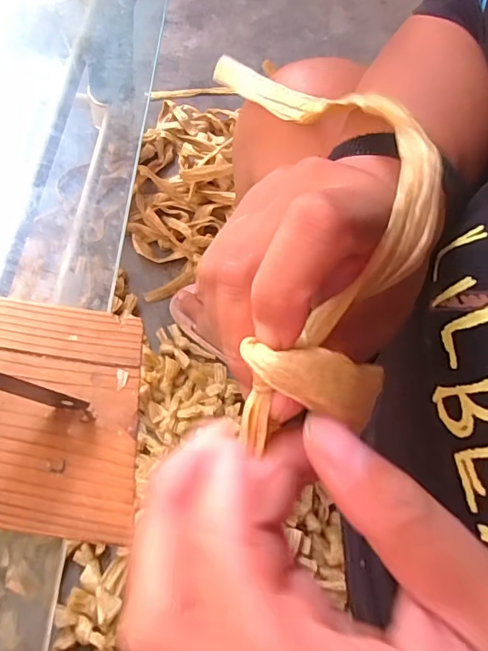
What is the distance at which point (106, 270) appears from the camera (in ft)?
0.89

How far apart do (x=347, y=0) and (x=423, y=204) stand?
1377 mm

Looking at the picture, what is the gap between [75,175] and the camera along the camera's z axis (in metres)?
0.29

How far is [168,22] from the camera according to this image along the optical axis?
1021 millimetres

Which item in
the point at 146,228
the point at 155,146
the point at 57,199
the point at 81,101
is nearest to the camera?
the point at 57,199

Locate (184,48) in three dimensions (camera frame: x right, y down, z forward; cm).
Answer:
(-14.3, -66.2, 101.2)

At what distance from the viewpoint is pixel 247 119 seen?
39.4cm

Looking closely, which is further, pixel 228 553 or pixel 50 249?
pixel 50 249

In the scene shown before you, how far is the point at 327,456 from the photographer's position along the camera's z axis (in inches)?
5.77

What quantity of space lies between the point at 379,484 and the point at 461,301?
138 mm

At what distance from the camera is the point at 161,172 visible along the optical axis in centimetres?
84.1

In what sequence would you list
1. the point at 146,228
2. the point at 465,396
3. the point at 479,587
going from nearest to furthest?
1. the point at 479,587
2. the point at 465,396
3. the point at 146,228

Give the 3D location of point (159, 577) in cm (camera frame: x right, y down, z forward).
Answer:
(-2.2, 5.5, 12.6)

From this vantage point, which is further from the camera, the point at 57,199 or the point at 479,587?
the point at 57,199

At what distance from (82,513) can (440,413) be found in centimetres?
16.6

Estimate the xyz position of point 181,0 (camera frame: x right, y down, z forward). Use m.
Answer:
(-0.161, -0.851, 1.075)

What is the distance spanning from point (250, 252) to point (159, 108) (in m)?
0.86

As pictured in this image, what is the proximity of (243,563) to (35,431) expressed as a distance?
120 mm

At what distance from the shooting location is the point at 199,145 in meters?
0.86

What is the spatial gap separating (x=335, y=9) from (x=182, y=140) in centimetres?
70.4

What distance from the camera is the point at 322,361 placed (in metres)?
0.15

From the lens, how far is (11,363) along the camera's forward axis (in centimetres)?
20.5

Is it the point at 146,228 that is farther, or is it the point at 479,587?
the point at 146,228
